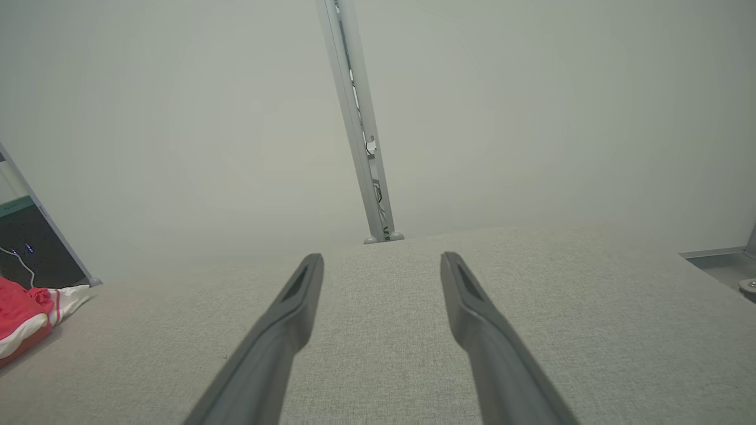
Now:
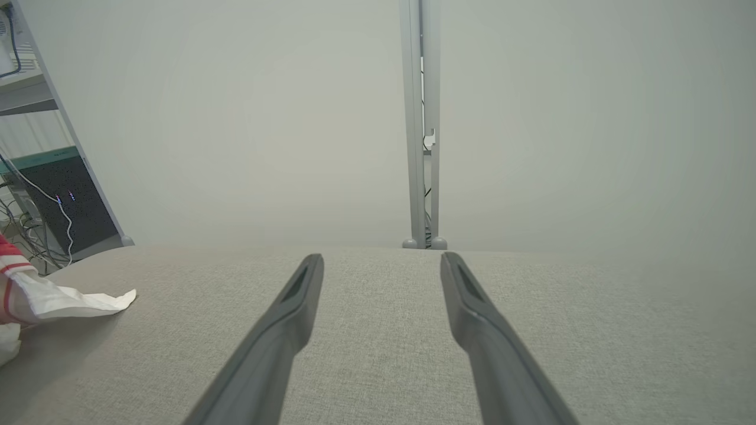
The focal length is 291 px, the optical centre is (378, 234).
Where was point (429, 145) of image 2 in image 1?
[371, 150]
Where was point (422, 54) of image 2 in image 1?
[349, 68]
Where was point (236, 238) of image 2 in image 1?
[206, 263]
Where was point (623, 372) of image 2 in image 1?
[518, 308]
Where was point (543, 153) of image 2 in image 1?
[470, 144]
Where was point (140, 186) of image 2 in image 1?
[101, 227]
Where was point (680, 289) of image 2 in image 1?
[574, 240]
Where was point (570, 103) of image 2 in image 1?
[484, 99]
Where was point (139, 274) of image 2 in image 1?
[116, 306]
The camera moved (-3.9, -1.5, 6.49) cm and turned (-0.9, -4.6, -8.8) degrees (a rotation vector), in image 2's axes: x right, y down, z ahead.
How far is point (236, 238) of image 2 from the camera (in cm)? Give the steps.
In image 1: (206, 263)
Lens distortion: small
Corrected for the turn = (206, 263) rotated by (0.9, 4.6, 8.8) degrees = (234, 234)
Shift in y = 234 - 238 = -4 px, too small to triangulate
Depth by eye ≈ 86.2 cm
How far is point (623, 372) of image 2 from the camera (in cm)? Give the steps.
In image 1: (518, 308)
Lens distortion: too large to triangulate
Depth by eye ≈ 22.3 cm
